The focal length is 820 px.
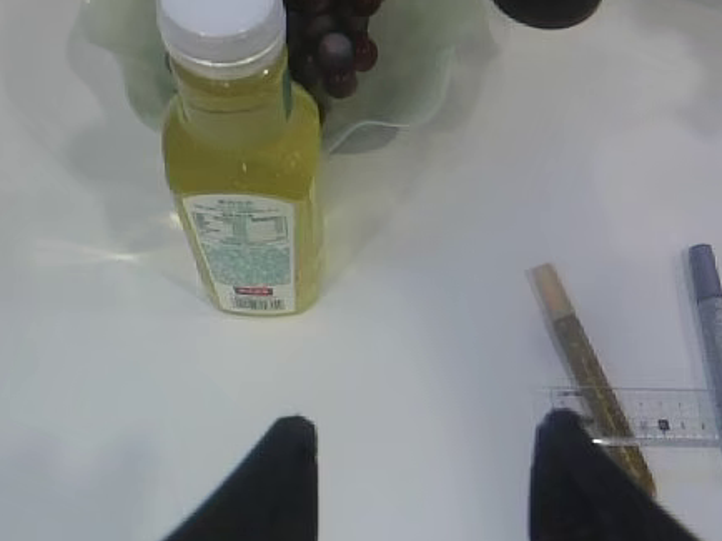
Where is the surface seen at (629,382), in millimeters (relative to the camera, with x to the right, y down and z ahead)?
(141, 58, 423)

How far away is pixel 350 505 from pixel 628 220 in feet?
0.737

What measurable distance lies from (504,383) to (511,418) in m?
0.018

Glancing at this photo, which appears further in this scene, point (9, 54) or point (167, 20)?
point (9, 54)

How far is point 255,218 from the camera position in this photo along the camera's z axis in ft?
1.095

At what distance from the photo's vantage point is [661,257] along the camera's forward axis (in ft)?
1.495

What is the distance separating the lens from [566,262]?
0.452 m

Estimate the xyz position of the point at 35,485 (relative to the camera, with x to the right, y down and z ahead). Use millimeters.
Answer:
(-150, 99, 394)

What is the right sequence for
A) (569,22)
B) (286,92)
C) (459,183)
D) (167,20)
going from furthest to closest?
(569,22) > (459,183) > (286,92) > (167,20)

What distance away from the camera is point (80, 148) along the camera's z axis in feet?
1.557

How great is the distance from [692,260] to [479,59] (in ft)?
0.597

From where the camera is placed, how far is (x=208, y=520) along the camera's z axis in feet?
0.294

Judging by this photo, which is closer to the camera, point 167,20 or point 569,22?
point 167,20

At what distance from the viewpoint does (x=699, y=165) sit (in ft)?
1.586

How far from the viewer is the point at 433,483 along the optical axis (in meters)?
0.398

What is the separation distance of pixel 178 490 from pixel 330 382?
8.7cm

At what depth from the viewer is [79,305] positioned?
17.06 inches
